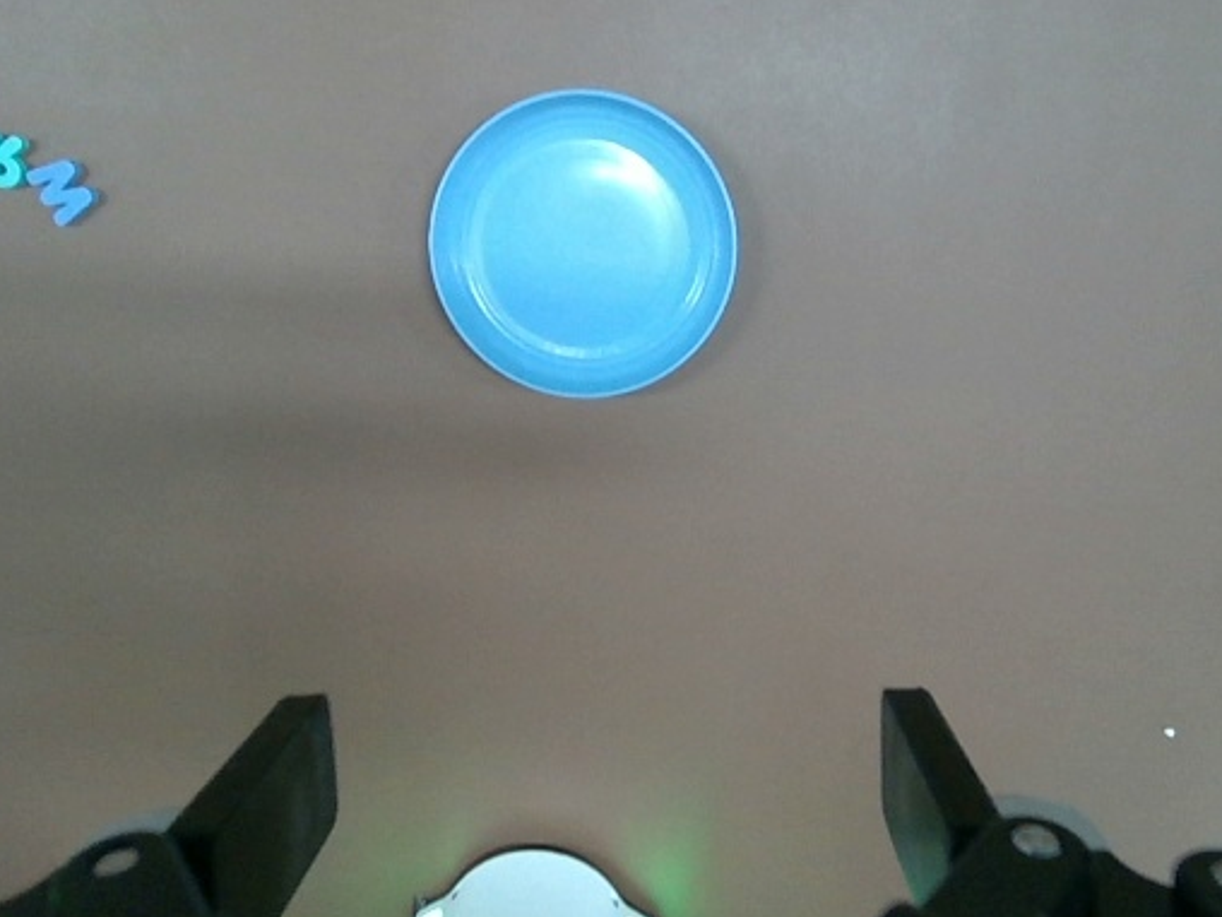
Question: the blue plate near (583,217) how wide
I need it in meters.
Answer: Probably around 0.196 m.

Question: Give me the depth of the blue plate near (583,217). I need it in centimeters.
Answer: Its depth is about 61.1 cm.

